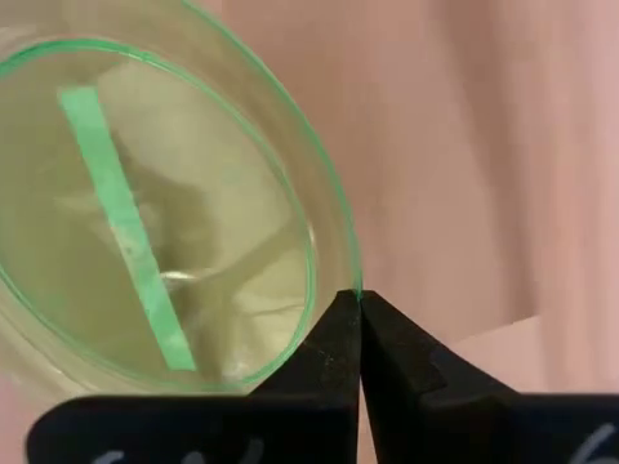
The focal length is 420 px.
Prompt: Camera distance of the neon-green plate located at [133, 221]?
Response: About 155 mm from the camera.

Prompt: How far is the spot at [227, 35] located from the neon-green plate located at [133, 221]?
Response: Close to 73 mm.

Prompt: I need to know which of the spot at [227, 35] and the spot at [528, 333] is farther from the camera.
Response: I'd go with the spot at [528, 333].

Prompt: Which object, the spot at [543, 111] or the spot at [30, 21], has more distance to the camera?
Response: The spot at [543, 111] sits farther back.

